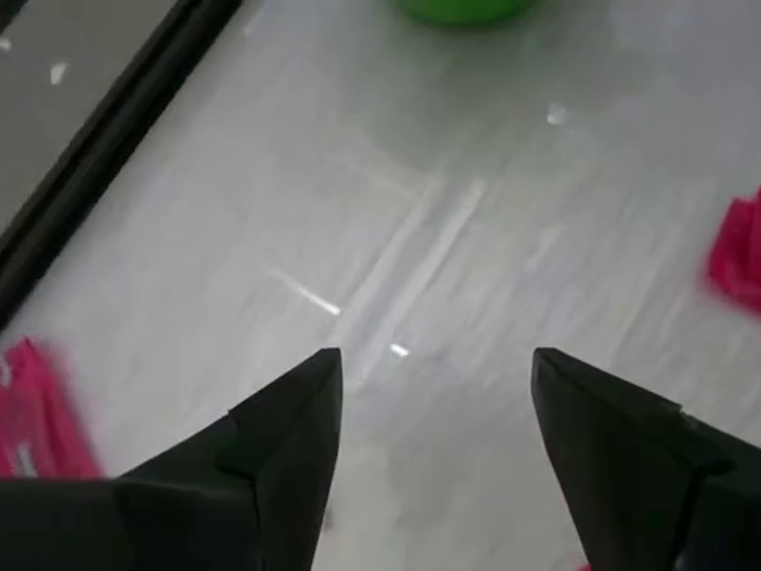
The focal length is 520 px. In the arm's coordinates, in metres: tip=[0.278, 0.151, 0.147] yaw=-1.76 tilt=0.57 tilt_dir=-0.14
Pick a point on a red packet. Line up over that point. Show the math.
Red packet: pixel (19, 422)
Where the gripper would land: (423, 395)
Gap right in the picture ≈ -0.208 m
Gap up in the picture ≈ -0.014 m
Picture right, in the arm's axes = (cos(yaw), sin(yaw)) = (cos(-1.76), sin(-1.76)) = (-0.188, -0.982)
Picture up, in the arm's axes = (-sin(yaw), cos(yaw)) = (0.982, -0.188)
Move = gap right · picture right + gap up · picture up = -0.208 · (-0.188, -0.982) + (-0.014) · (0.982, -0.188) = (0.025, 0.207) m
New position = tip + move = (0.278, 0.151) + (0.025, 0.207) = (0.303, 0.358) m
Distance to move = √(0.025² + 0.207²) = 0.209 m
Lined up before the move (within 0.02 m)? 0.209 ≥ 0.02, so no
